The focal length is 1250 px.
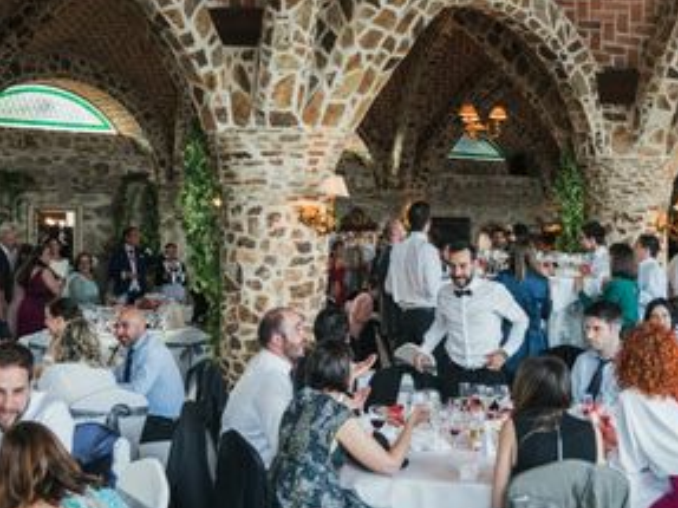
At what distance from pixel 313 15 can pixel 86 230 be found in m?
10.3

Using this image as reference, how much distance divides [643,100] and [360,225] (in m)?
8.05

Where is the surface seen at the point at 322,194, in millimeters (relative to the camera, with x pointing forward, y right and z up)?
(10234, -132, 485)

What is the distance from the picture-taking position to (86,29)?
17.5 metres

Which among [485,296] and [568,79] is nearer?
[485,296]

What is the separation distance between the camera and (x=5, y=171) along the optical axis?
18077 mm

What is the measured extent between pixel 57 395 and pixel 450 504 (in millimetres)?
2214

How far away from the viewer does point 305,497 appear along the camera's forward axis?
4856 millimetres

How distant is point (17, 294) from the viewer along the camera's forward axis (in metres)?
12.0

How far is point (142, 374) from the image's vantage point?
21.6ft

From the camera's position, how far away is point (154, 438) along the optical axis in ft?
20.5

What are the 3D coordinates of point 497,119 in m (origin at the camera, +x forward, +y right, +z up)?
(18.36, 2.35, 1.99)

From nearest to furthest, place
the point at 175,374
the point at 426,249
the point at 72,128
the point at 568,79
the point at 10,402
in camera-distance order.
the point at 10,402, the point at 175,374, the point at 426,249, the point at 568,79, the point at 72,128

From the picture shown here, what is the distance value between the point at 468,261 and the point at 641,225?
24.4ft

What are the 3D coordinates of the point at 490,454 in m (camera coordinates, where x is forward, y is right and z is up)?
(5.25, 0.63, -0.83)

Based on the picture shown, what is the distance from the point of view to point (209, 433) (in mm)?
5470

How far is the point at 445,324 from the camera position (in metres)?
7.74

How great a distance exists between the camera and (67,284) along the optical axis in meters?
13.3

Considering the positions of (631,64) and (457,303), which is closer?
(457,303)

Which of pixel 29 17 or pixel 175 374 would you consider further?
pixel 29 17

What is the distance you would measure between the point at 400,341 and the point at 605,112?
17.4 ft

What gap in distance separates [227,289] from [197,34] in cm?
209

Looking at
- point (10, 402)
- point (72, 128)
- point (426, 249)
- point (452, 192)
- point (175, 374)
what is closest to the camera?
point (10, 402)
